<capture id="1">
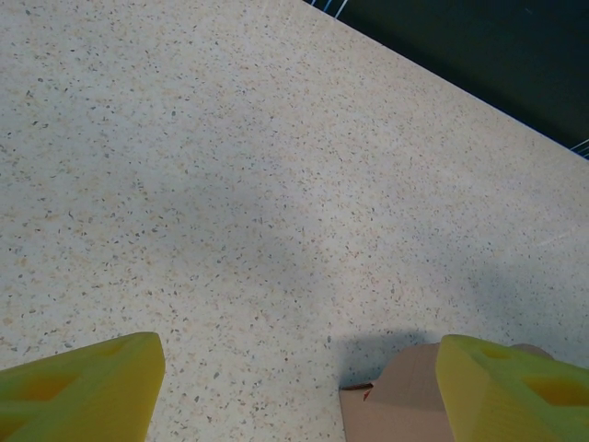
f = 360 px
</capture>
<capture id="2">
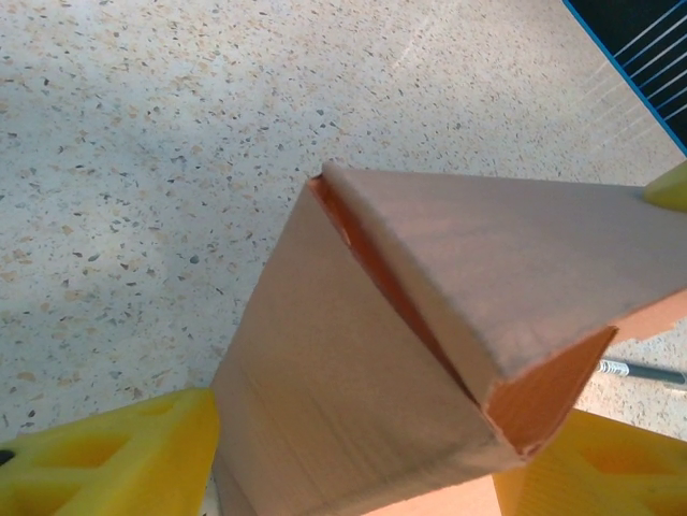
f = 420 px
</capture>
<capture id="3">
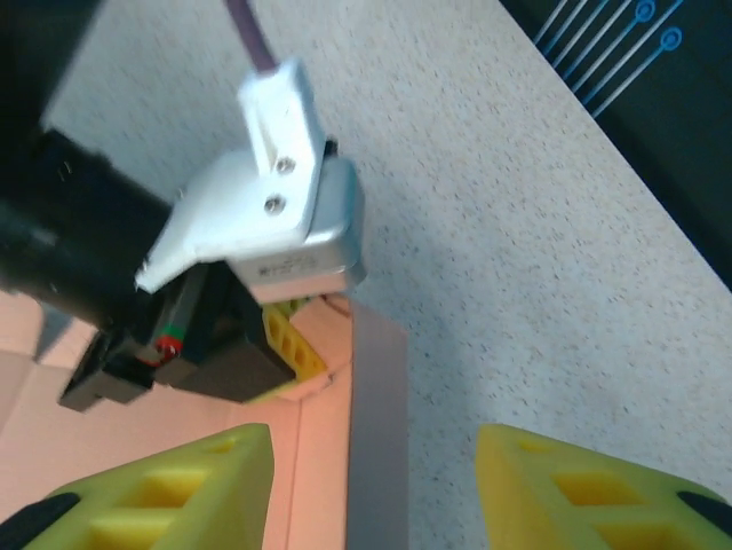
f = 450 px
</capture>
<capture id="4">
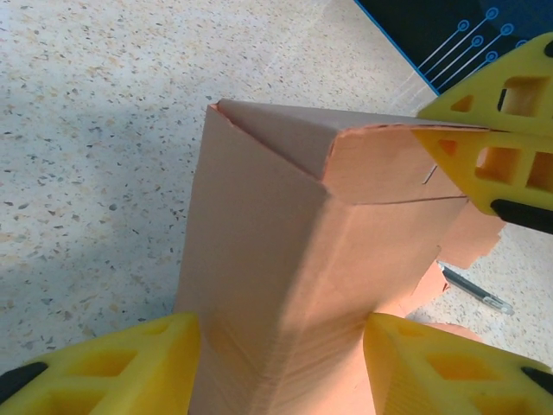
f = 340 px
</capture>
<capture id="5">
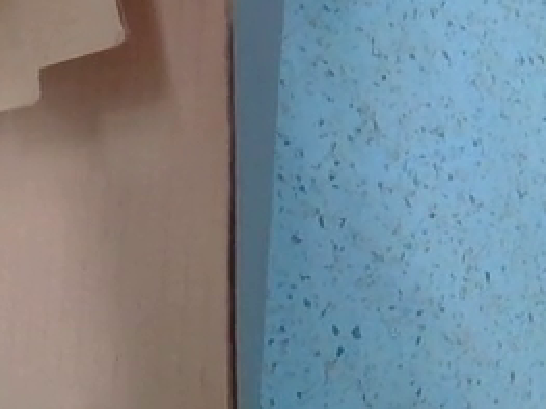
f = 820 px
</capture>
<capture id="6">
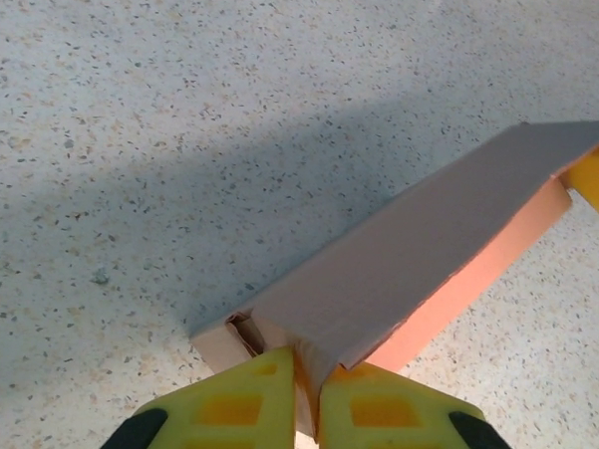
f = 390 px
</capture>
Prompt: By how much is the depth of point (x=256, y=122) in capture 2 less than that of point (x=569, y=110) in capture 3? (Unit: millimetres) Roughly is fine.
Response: 259

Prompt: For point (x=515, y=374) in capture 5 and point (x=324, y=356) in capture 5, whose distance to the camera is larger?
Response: point (x=515, y=374) in capture 5

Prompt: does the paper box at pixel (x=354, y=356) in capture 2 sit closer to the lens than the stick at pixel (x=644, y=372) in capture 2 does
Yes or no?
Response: Yes.

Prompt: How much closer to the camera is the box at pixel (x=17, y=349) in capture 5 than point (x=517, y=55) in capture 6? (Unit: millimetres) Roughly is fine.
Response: 236

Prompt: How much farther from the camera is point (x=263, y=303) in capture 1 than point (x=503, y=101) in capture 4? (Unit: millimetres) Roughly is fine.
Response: 183

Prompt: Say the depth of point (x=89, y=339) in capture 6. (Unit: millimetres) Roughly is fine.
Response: 175

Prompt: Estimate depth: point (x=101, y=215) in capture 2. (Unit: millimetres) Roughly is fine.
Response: 142

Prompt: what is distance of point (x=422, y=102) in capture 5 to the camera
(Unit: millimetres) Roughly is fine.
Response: 285

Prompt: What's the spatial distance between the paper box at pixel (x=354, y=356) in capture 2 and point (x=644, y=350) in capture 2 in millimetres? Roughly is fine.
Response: 292

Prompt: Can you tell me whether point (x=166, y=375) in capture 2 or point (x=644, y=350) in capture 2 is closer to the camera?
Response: point (x=166, y=375) in capture 2

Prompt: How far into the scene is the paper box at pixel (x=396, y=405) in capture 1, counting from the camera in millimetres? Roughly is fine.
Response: 208

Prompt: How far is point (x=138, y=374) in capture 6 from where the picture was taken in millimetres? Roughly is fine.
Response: 178

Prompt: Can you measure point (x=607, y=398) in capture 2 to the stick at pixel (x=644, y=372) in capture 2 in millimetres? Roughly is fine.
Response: 46

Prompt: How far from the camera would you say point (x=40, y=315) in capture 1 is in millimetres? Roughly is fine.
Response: 219

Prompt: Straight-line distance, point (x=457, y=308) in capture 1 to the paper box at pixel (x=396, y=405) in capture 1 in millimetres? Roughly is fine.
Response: 195

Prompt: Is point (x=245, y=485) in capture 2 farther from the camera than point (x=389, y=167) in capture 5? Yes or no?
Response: No.

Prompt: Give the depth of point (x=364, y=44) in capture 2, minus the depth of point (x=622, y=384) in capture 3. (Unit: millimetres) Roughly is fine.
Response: -68

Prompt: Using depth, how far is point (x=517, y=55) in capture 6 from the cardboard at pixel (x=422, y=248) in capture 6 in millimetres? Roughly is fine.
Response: 355

